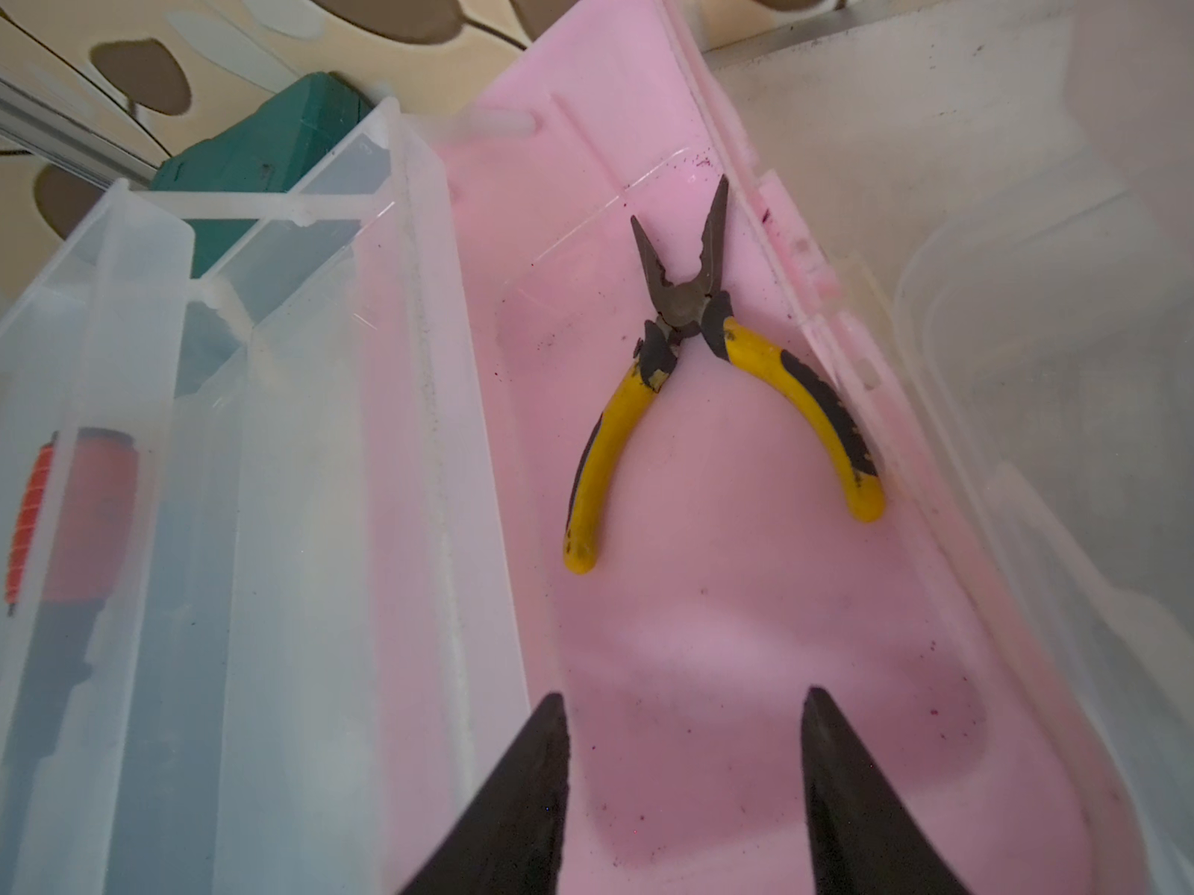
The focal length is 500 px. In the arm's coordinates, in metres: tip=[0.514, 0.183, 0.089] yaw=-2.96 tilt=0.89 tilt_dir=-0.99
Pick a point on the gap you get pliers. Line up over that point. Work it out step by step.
Gap you get pliers: at (694, 306)
Going straight down, the gripper lands at: (767, 692)
Offset right in the image ≈ -0.019 m
Offset up in the image ≈ 0.129 m
Image right, in the arm's axes = (cos(yaw), sin(yaw)) = (cos(-2.96), sin(-2.96)) = (-0.984, -0.181)
Image up, in the arm's axes = (-sin(yaw), cos(yaw)) = (0.181, -0.984)
Move = offset right · image right + offset up · image up = -0.019 · (-0.984, -0.181) + 0.129 · (0.181, -0.984) = (0.042, -0.123) m
Target = tip + move = (0.514, 0.183) + (0.042, -0.123) = (0.556, 0.060) m
Length of the move = √(0.042² + (-0.123)²) = 0.130 m
Lined up before the move (within 0.02 m)? 0.130 ≥ 0.02, so no
